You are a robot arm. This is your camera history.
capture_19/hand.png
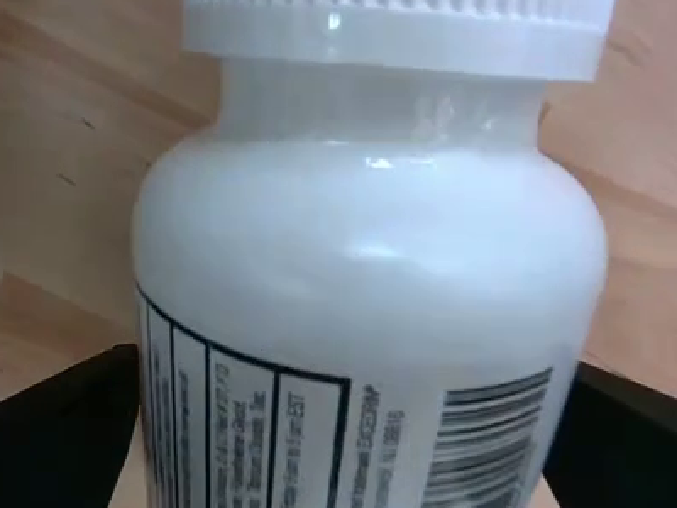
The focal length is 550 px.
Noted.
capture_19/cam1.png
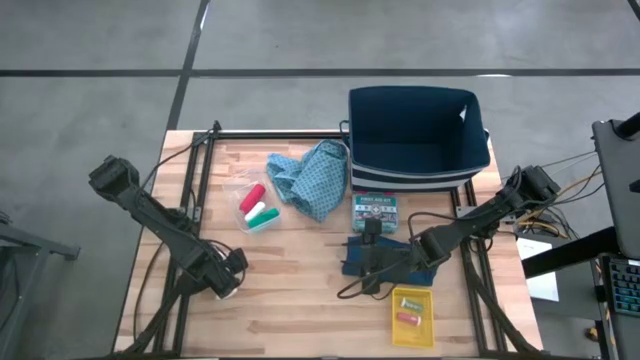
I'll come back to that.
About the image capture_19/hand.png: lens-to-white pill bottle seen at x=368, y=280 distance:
2.2 in
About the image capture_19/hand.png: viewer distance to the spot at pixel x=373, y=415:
2.4 in
